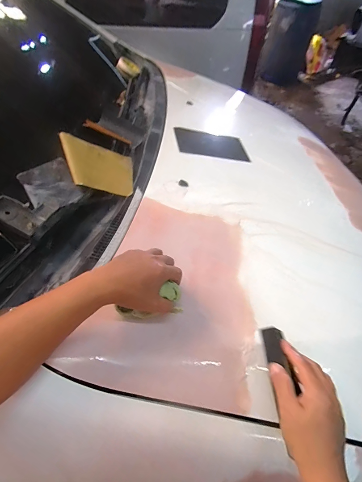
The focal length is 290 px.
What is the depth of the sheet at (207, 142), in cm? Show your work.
Edges: (175, 139), (246, 152)
Actual size ≈ 22.3 cm
Apparent size = sqrt((246 - 175)^2 + (152 - 139)^2) = 72 px
Distance = focal length * actual size / apparent size = 290 * 22.3 / 72 = 89.8 cm
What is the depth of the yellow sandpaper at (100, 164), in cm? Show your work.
Edges: (59, 133), (132, 193)
Actual size ≈ 22.5 cm
Apparent size = sqrt((132 - 59)^2 + (193 - 133)^2) = 94 px
Distance = focal length * actual size / apparent size = 290 * 22.5 / 94 = 69.4 cm
